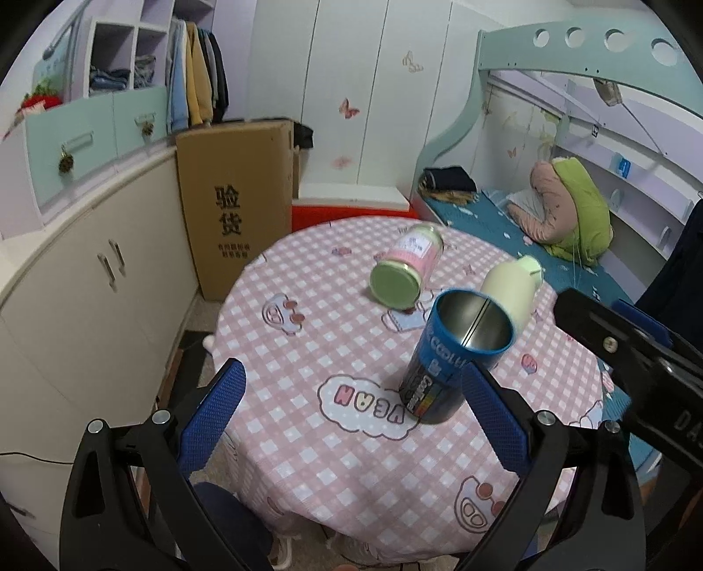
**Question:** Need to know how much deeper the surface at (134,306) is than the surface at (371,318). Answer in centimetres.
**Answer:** The surface at (134,306) sits 33.7cm further back.

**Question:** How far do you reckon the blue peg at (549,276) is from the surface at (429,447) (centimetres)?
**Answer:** I don't see a blue peg.

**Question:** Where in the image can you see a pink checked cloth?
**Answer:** (308,334)

